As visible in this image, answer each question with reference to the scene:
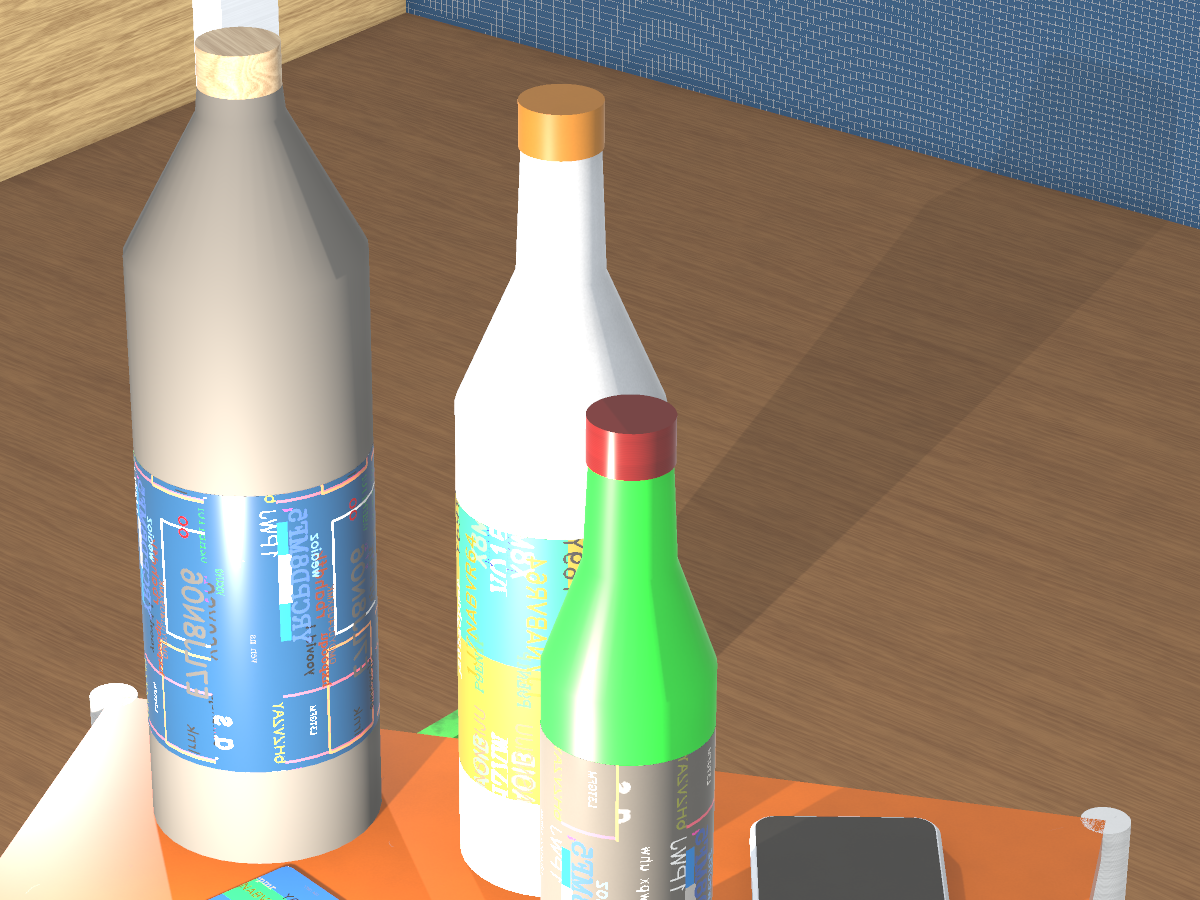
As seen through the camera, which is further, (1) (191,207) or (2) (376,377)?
(2) (376,377)

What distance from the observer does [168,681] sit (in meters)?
1.380

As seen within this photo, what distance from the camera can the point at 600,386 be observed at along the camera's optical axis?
1299 millimetres

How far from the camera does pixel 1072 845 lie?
1.414 meters

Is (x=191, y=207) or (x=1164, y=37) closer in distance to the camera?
(x=191, y=207)

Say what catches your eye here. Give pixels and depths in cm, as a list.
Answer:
- bottle (628, 684): 123.2 cm

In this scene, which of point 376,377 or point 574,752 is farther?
point 376,377

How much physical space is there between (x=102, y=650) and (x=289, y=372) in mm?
2716

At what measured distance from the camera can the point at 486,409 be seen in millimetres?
1306

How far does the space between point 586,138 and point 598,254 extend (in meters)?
0.045

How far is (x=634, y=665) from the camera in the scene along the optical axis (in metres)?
1.231

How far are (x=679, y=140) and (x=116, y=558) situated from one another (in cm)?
143.1

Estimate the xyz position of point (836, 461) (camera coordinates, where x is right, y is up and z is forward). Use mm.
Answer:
(279, -14, 4400)

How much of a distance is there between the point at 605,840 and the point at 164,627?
0.208 m

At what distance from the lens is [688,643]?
4.068ft

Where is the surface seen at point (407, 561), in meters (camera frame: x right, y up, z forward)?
(-0.215, -0.125, 4.169)

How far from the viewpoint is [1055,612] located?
407.3cm

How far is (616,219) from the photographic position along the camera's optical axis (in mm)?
5052
